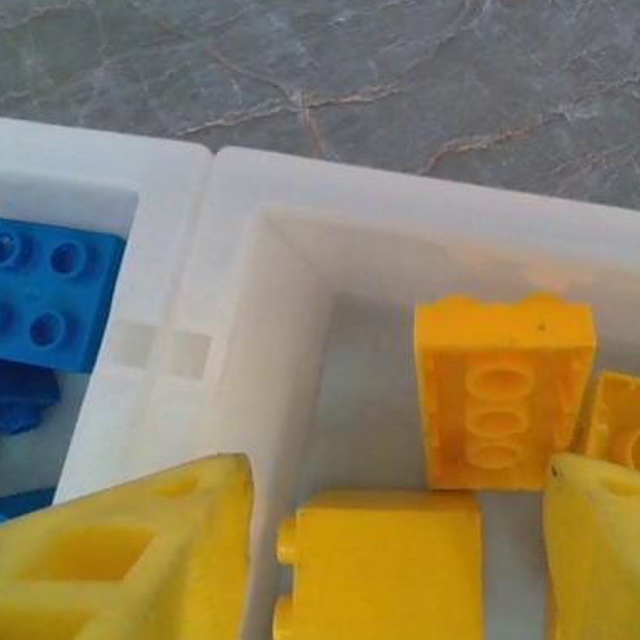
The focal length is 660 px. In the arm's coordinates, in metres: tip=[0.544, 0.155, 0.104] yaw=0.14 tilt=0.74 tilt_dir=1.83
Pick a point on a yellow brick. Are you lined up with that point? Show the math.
Yellow brick: pixel (375, 573)
Where the gripper would land if lowered vertically: (426, 464)
Offset right in the picture ~ -0.010 m
Offset up in the picture ~ -0.021 m
Picture right, in the arm's axes = (cos(yaw), sin(yaw)) = (cos(0.14), sin(0.14)) = (0.990, 0.140)
Picture up, in the arm's axes = (-sin(yaw), cos(yaw)) = (-0.140, 0.990)
Move = offset right * picture right + offset up * picture up = -0.010 * (0.990, 0.140) + (-0.021) * (-0.140, 0.990) = (-0.007, -0.022) m
Target = tip + move = (0.544, 0.155) + (-0.007, -0.022) = (0.537, 0.133) m
Length of the move = sqrt((-0.007)**2 + (-0.022)**2) = 0.023 m
Lined up (within 0.02 m)? 0.023 >= 0.02, so no
